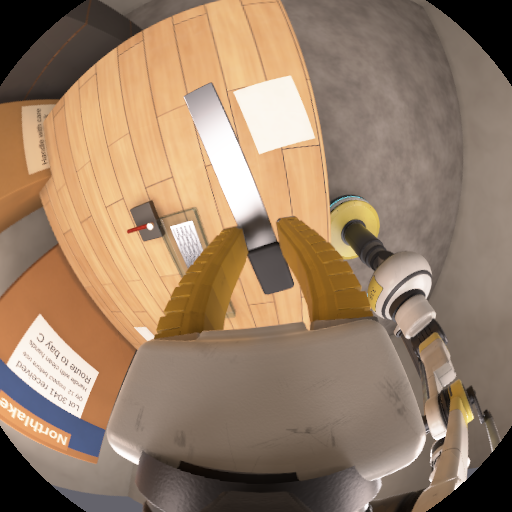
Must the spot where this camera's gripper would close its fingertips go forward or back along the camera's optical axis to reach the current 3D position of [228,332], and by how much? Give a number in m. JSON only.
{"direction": "back", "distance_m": 0.109}

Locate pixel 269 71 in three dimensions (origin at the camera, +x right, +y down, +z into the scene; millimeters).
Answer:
(40, -541, 349)

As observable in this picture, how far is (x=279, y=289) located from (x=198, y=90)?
21.3 centimetres

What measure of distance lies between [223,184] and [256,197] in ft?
0.103

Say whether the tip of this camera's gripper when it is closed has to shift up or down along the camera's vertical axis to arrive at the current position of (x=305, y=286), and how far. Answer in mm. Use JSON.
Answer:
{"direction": "down", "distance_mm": 34}

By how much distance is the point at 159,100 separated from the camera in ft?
1.267

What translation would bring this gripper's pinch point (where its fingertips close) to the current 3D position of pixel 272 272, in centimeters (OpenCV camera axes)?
(1.1, 3.3, 1.4)

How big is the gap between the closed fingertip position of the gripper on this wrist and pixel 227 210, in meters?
0.457

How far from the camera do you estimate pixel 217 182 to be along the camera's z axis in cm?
54.4

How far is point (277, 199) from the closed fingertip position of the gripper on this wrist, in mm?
439

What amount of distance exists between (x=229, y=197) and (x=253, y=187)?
23 millimetres

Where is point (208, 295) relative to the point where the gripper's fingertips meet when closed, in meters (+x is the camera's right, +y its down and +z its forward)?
(-0.029, 0.037, -0.077)

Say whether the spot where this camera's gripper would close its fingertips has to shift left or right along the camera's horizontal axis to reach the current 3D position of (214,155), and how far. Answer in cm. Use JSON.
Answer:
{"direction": "left", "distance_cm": 4.1}

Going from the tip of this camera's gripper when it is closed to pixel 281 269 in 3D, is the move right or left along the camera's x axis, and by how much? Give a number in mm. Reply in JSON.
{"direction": "right", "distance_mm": 20}

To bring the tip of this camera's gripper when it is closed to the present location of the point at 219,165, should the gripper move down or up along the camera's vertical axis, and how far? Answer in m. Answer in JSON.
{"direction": "up", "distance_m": 0.062}

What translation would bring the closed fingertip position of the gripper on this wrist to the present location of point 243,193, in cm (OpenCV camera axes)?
(-1.6, -3.8, -1.2)

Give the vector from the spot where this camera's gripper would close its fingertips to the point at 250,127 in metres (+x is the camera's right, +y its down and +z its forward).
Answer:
(-0.021, -0.357, 0.282)

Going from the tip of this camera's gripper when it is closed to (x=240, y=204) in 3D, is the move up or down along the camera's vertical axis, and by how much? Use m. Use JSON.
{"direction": "up", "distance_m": 0.029}

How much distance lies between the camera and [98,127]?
398mm

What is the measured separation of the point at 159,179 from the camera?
533mm
